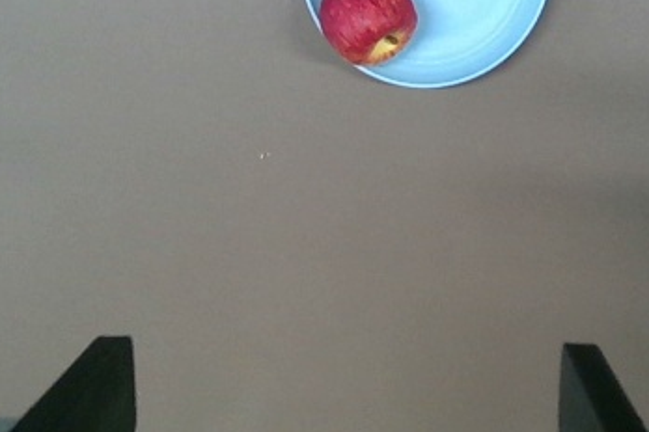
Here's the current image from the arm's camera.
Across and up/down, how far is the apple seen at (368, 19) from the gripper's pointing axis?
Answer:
Move 0.9 cm to the left and 9.8 cm up.
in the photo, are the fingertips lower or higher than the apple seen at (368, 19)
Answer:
In the photo, the fingertips appear lower than the apple seen at (368, 19).
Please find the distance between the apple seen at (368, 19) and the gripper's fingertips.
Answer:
Around 39.5 cm to the apple seen at (368, 19).
